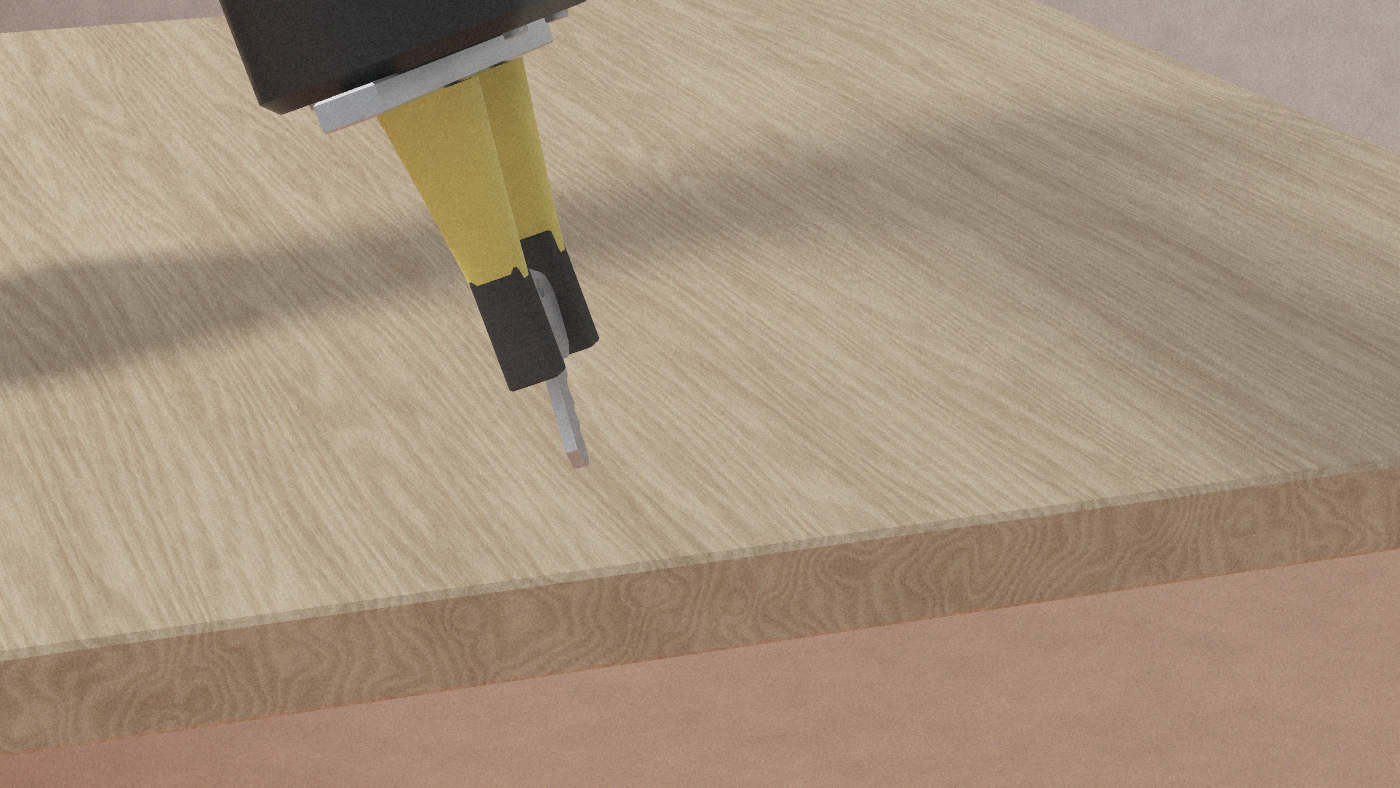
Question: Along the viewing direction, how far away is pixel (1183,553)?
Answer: It's 0.901 metres away.

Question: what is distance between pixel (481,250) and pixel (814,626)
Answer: Just about 0.279 metres.

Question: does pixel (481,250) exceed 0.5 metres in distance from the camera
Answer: yep

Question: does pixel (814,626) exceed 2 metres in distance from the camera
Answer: nope

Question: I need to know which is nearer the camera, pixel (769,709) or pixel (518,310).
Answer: It's pixel (518,310).

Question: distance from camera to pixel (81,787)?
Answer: 2.593 metres from the camera.

